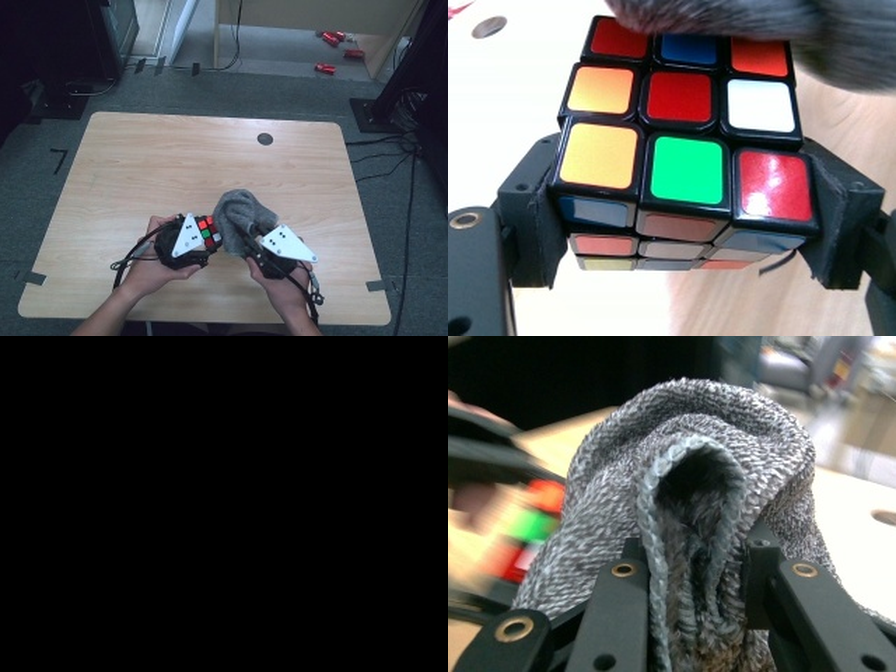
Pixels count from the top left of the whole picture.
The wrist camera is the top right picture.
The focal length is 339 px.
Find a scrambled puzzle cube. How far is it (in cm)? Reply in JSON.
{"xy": [681, 156], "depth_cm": 7.9}
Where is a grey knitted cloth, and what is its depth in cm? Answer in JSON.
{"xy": [804, 9], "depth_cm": 9.8}
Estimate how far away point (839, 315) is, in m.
0.153
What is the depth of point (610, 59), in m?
0.093
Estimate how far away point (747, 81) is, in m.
0.089
